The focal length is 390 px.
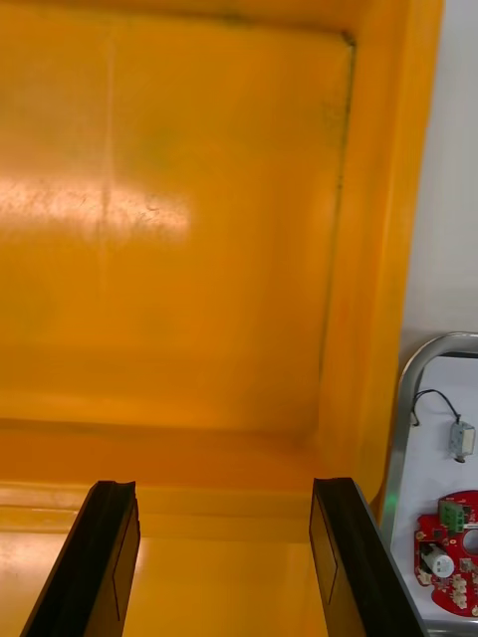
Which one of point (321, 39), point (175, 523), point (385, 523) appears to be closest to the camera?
point (175, 523)

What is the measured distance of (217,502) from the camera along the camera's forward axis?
212 millimetres

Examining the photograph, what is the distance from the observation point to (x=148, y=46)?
24.3 cm

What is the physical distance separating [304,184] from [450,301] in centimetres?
13.2

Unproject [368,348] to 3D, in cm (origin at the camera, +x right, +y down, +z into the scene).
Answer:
(7.3, 2.1, 20.5)

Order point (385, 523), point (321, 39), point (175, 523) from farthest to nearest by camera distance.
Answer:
point (385, 523) > point (321, 39) > point (175, 523)

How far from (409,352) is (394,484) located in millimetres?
89

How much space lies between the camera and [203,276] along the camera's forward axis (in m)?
0.262

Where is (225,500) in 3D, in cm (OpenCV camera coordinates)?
(-0.2, 10.4, 21.2)

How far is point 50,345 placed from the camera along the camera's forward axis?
0.864ft

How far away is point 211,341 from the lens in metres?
0.267

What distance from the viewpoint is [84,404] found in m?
0.269

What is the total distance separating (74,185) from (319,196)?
16.0cm

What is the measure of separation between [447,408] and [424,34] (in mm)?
233

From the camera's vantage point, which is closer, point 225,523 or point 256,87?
point 225,523

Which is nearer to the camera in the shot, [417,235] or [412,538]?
[417,235]

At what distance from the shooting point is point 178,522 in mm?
213

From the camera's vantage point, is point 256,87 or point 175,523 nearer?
point 175,523

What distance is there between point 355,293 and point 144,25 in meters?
0.211

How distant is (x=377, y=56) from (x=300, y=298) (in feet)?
0.486

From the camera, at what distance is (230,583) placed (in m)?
0.289

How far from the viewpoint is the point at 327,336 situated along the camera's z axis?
0.885 ft

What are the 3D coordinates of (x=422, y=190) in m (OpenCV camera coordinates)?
(0.131, -0.081, 0.264)
